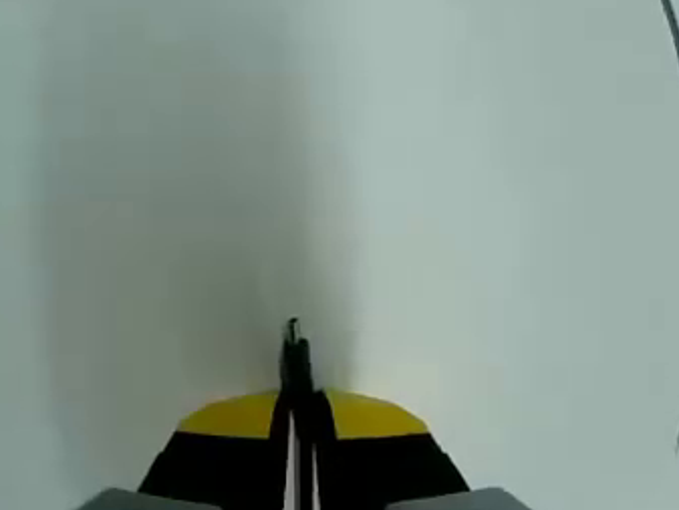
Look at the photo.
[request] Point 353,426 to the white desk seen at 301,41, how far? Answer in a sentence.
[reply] It's about 11.6 centimeters.
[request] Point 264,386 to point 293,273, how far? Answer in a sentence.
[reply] It's about 3.8 centimeters.
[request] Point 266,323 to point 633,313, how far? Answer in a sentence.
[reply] It's about 14.1 centimeters.
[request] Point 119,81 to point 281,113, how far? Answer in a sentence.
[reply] It's about 5.8 centimeters.
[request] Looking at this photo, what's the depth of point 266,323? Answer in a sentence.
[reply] It's 13.0 centimeters away.
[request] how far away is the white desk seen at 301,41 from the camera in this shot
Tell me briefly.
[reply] 12.6 centimeters, roughly.
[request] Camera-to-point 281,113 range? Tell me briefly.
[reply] 12.7 centimeters.
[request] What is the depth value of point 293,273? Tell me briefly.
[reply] Roughly 13.0 centimeters.
